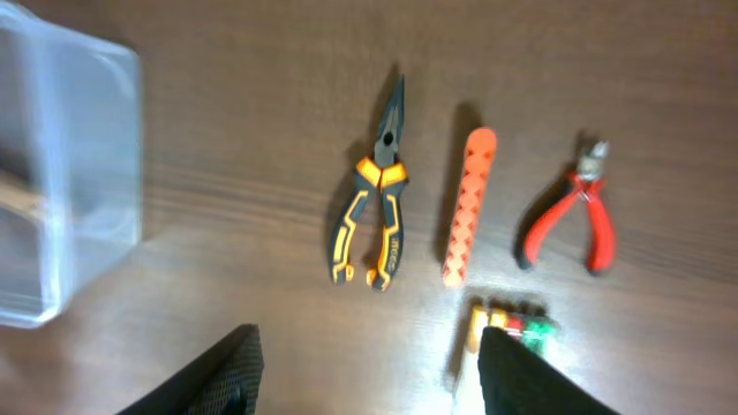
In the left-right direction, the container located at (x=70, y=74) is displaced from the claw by 17 cm to the left.
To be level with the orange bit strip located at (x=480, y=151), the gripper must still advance 19 cm.
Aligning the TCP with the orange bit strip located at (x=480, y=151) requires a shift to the right.
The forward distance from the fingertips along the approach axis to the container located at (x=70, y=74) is 15 cm.
